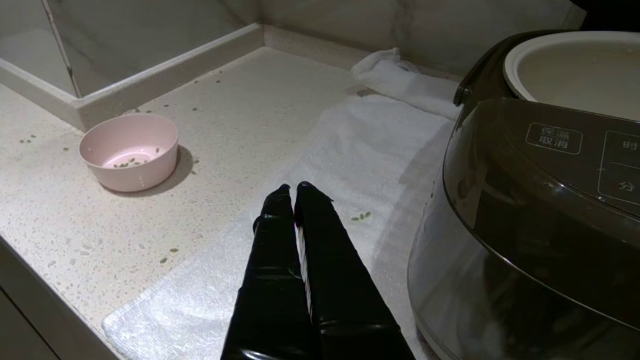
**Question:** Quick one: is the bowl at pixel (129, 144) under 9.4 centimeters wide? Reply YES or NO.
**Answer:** NO.

